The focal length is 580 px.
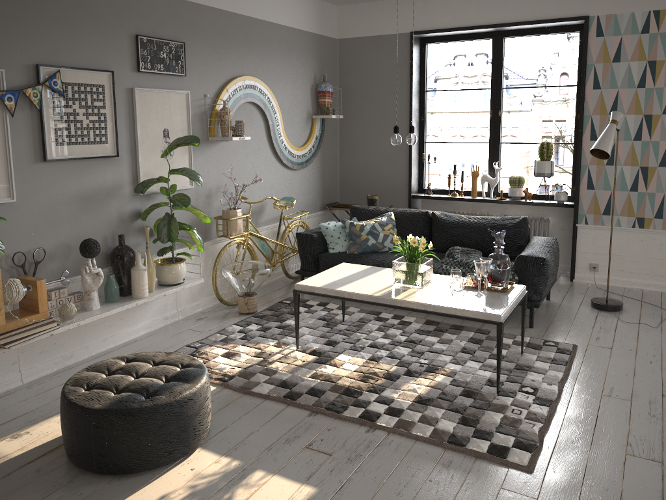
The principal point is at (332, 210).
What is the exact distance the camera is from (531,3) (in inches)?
228

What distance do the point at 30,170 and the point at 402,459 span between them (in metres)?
2.80

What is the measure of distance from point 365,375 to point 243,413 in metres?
0.84

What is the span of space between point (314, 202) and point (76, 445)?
4.28 metres

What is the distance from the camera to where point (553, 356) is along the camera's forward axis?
13.0 ft

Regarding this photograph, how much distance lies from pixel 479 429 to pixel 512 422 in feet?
0.66

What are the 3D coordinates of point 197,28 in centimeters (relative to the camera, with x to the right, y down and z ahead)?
(-114, -153, 483)

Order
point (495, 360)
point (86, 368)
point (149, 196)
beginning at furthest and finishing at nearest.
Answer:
point (149, 196), point (495, 360), point (86, 368)

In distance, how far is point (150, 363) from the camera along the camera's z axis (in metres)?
3.14

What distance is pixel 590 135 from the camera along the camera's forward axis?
5.68 metres

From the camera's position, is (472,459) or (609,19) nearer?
(472,459)

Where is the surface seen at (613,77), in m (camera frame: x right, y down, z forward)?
(2.69, -1.27, 5.51)

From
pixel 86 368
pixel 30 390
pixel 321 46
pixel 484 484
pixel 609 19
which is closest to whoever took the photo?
pixel 484 484

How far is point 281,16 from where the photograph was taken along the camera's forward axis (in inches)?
231

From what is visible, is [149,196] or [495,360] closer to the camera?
[495,360]

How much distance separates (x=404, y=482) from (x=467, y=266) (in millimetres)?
2468

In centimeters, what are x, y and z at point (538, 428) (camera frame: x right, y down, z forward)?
(108, 114, 303)

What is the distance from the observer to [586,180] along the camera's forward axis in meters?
5.75

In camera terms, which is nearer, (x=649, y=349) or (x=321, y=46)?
(x=649, y=349)

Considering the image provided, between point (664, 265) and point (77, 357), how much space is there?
5.19 metres

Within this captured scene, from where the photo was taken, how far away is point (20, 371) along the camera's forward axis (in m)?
3.65

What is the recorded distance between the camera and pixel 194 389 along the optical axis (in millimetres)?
2832

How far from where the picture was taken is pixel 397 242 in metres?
3.94
